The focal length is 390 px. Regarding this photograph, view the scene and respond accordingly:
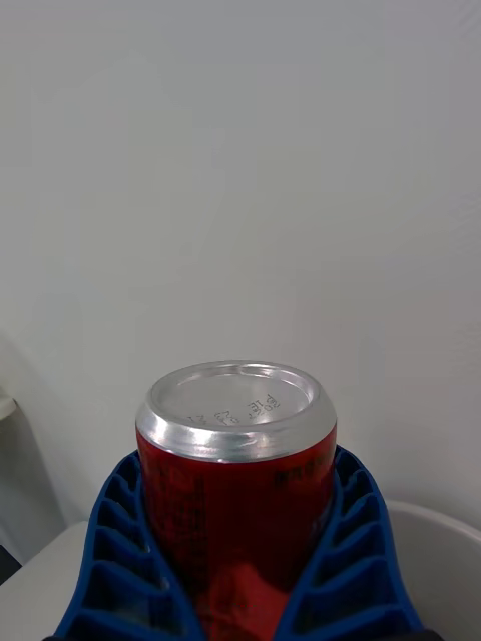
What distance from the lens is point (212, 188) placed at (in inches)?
8.76

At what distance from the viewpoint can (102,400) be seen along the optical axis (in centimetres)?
44.8

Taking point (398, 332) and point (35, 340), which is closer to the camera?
point (398, 332)

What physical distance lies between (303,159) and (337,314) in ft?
0.261

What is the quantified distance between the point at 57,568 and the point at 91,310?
1.085 feet

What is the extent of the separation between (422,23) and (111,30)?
0.174 metres

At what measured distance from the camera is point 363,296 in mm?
195

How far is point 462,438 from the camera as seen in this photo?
19.5 cm

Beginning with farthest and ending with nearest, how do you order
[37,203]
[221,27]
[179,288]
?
[37,203]
[179,288]
[221,27]

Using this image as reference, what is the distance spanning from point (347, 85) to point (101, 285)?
0.259 m

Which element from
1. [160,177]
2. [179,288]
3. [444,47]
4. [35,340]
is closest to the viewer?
[444,47]

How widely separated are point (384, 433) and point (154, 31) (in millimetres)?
250

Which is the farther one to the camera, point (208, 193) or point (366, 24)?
point (208, 193)

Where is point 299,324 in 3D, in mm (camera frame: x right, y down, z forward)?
(34, 2, 225)

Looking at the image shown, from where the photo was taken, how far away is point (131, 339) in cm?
35.0

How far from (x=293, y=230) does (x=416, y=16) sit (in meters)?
0.096

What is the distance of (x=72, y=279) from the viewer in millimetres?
380

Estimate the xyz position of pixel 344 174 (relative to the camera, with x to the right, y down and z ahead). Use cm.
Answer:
(4.7, -6.6, 17.6)

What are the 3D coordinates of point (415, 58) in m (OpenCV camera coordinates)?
(0.064, -0.096, 0.142)

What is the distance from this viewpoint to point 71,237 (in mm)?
349

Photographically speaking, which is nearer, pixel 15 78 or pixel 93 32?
pixel 93 32

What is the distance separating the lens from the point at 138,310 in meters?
0.323

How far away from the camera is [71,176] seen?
309mm
